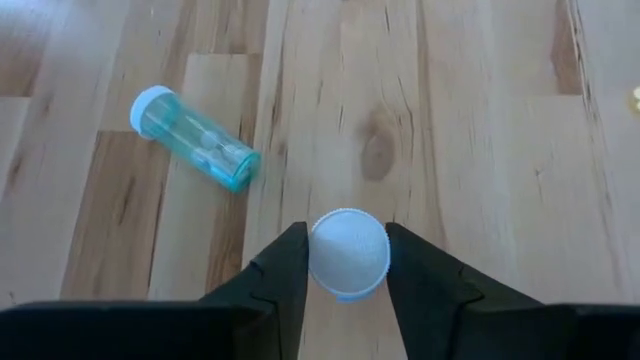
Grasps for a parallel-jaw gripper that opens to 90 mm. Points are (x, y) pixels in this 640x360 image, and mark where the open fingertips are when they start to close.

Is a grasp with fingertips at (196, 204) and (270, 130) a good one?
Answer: Yes

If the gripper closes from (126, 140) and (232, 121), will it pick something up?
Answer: No

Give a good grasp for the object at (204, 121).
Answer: [[176, 180], [230, 110]]

